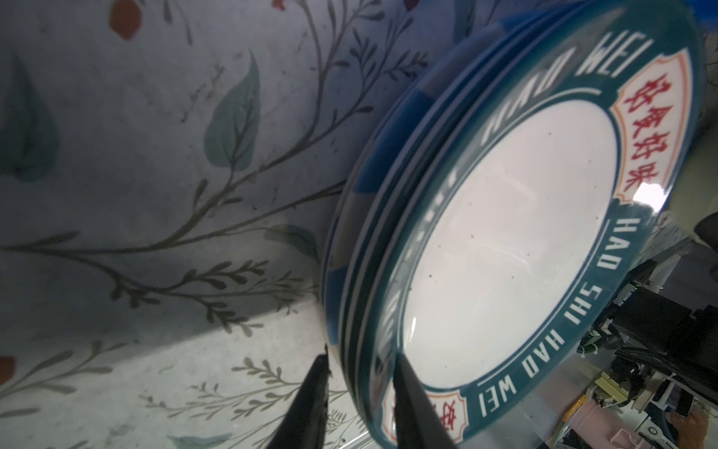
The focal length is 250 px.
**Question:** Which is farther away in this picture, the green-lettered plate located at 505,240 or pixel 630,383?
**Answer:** pixel 630,383

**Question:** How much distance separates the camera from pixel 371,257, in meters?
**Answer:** 0.067 m

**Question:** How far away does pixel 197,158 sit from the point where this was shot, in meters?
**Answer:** 0.076 m

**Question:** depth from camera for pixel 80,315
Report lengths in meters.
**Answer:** 0.078 m

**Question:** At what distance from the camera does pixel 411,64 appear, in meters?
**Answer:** 0.095 m

